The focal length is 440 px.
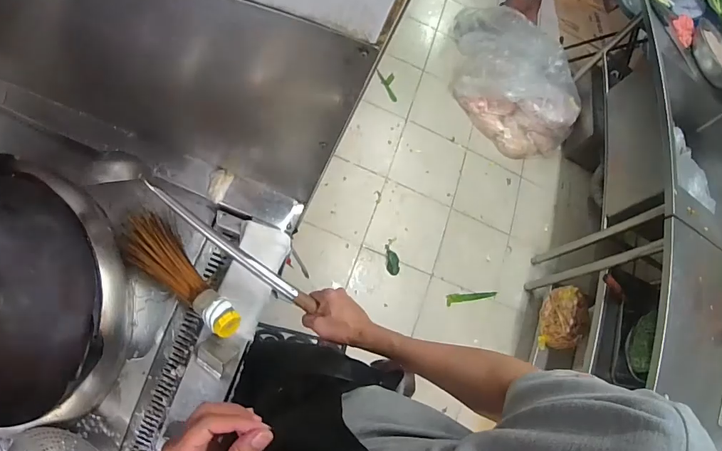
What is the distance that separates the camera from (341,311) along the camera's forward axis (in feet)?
2.16

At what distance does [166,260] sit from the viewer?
0.72m

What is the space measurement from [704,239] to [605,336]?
0.45 meters

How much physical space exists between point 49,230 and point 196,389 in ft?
1.22

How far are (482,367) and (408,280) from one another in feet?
3.99

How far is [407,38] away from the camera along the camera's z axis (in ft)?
6.81

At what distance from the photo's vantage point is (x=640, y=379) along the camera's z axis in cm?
112.1

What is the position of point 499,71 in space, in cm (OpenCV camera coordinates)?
(61.1, -65.5, 175.5)

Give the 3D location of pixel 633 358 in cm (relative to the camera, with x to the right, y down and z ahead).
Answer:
(87.4, 42.8, 115.5)

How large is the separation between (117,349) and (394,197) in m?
1.27

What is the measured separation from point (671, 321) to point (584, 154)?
1.25m

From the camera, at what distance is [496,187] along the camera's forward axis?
1901 millimetres

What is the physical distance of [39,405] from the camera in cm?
60.2

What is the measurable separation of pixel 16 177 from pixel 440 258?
58.98 inches

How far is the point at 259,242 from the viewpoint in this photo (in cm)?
79.0

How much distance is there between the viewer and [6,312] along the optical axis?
1.941 feet

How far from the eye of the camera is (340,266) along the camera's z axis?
65.42 inches

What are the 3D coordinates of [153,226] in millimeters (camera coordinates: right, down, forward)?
(-384, 5, 748)
